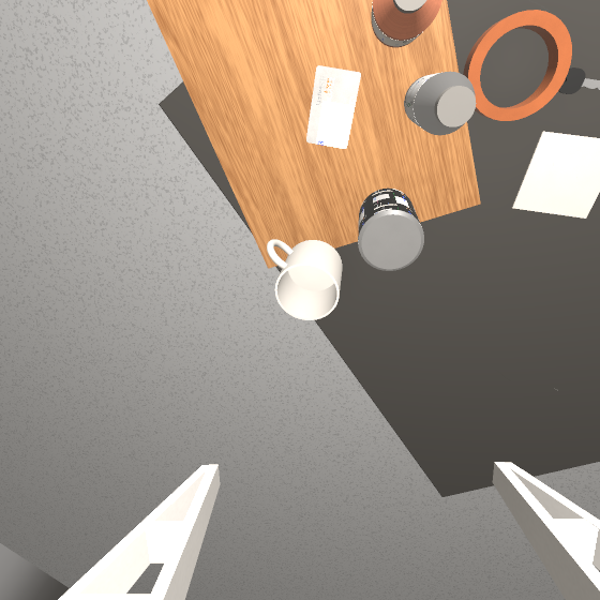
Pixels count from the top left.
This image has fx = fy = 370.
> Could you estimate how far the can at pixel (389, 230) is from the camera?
about 41.6 centimetres
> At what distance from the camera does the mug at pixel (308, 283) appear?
about 58.4 centimetres
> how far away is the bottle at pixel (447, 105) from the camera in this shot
about 30.4 centimetres
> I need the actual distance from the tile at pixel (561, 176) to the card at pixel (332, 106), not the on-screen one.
about 29.7 centimetres
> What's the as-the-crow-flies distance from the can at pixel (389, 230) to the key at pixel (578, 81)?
about 26.5 centimetres
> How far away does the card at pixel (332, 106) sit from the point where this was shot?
about 46.1 centimetres
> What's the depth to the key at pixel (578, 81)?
about 41.2 centimetres
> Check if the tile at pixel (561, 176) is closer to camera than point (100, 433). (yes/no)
yes
